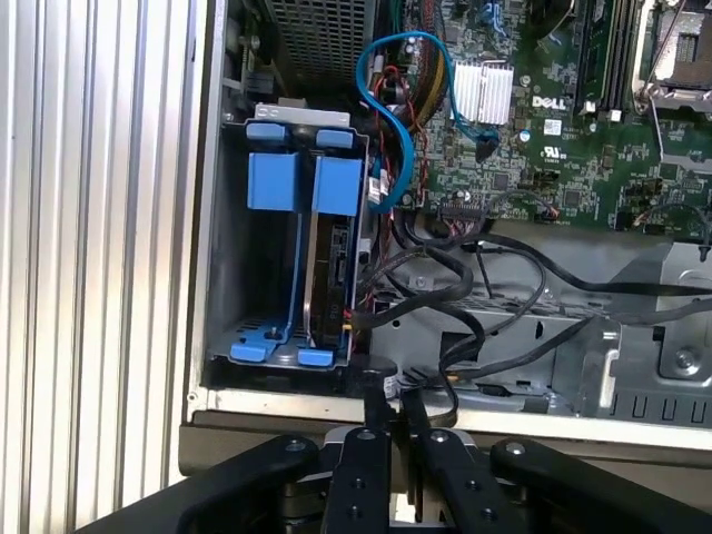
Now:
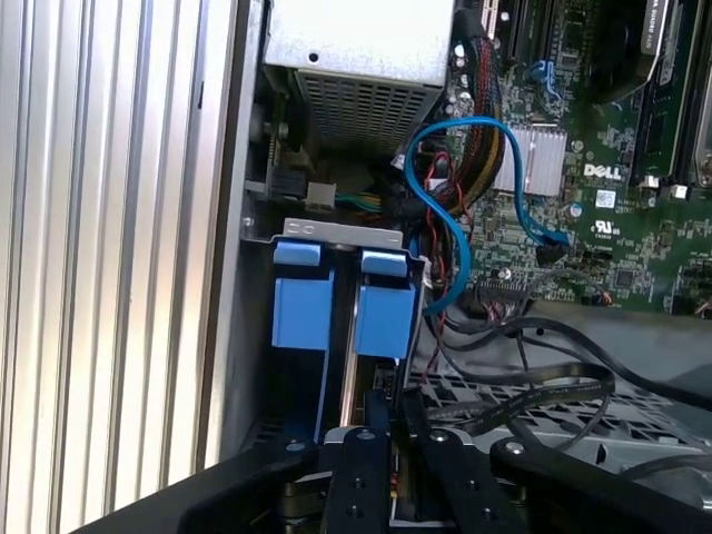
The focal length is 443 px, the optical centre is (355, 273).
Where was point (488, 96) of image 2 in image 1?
[433, 24]
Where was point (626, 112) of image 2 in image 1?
[568, 49]
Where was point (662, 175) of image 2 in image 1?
[597, 100]
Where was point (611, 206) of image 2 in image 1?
[558, 133]
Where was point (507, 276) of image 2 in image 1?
[467, 198]
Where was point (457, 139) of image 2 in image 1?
[414, 73]
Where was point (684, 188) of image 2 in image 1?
[619, 112]
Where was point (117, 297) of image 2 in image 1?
[125, 226]
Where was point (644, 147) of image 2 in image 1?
[584, 78]
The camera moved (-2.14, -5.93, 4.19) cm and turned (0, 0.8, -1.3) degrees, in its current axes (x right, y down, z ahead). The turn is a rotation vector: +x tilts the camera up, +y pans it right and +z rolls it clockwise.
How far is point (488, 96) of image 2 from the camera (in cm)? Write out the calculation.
In image 1: (433, 24)
Lens distortion: small
Without the rotation = (433, 24) rotated by (0, -0.8, 1.3) degrees = (432, 26)
Shift in y = 26 - 96 = -70 px
Pixels from centre = 26 - 273 = -247 px
Depth = (focal length * move down - pixels from centre * move ahead) / shift = (443 * (-5.93) - (-247) * 4.19) / (-70) = (-2626.99 - (-1034.93)) / (-70) = -1592.06 / (-70) = 22.7 cm
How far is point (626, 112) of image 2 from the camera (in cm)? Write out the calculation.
In image 1: (568, 49)
Lens distortion: small
Without the rotation = (568, 49) rotated by (0, -0.8, 1.3) degrees = (565, 55)
Shift in x = 565 - 626 = -61 px
Pixels from centre = 565 - 355 = 210 px
Depth = (focal length * move right - pixels from centre * move ahead) / shift = (443 * (-2.14) - 210 * 4.19) / (-61) = (-948.02 - 879.9) / (-61) = -1827.92 / (-61) = 30.0 cm
